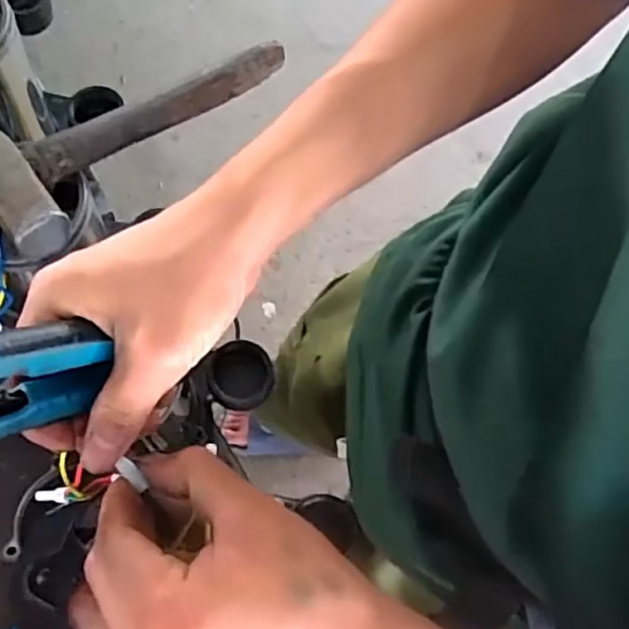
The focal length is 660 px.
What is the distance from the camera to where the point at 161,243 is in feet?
0.837

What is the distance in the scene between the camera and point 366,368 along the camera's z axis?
45.1 centimetres

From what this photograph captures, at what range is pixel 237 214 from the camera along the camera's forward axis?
0.860ft

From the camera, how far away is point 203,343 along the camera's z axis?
25.8 centimetres

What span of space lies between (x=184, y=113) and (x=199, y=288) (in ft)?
0.766

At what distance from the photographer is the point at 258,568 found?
0.240 metres

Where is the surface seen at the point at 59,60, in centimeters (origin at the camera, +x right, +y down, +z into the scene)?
(-76.6, -76.3, 186.8)

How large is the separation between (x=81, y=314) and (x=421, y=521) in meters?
0.248

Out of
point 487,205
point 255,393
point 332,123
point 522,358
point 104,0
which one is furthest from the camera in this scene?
point 104,0

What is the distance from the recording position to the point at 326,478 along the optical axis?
1.347m

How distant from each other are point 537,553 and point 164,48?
65.90 inches

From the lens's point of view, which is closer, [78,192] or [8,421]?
[8,421]

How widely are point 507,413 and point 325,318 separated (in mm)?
295

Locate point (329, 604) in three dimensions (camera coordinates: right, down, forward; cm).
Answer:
(0.4, 10.4, 24.3)

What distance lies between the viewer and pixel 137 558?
0.232m

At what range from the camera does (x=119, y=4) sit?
6.002ft

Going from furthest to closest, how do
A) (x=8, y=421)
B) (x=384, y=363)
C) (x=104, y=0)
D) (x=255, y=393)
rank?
1. (x=104, y=0)
2. (x=255, y=393)
3. (x=384, y=363)
4. (x=8, y=421)

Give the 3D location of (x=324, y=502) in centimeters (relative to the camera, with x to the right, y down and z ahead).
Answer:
(0.4, 14.4, 51.8)

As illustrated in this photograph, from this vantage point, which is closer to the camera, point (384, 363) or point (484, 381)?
point (484, 381)

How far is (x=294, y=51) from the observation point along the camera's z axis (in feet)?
5.915

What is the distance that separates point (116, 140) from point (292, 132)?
0.615 ft

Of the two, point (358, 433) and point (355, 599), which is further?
point (358, 433)

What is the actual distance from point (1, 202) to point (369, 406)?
0.859ft
